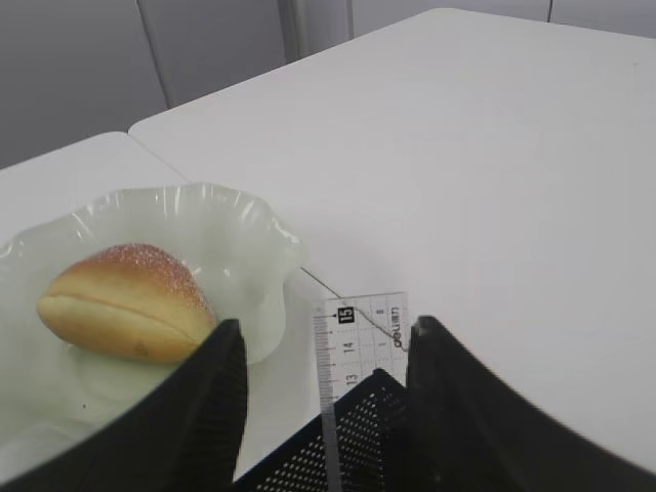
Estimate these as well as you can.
<question>How long is a straight line from the fingertips to the plate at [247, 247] (inches)? Leave out the unit.</question>
<answer>9.8</answer>
<question>camera to the bread distance pls
(Unit: inches) Leave out the unit.</question>
<answer>11.3</answer>
<question>how far left or right do the fingers have to go to be in line with the bread
(Unit: inches) Leave out the unit. Positive means right.</question>
<answer>-4.4</answer>
